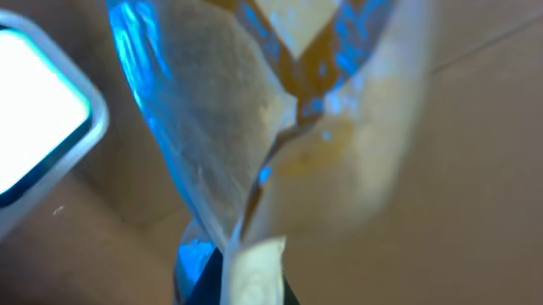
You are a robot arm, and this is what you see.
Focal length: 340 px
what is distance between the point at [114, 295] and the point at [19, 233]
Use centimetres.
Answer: around 8.0 cm
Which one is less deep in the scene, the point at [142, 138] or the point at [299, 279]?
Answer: the point at [142, 138]
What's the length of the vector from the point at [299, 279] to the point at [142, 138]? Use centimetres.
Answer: around 21.5 cm
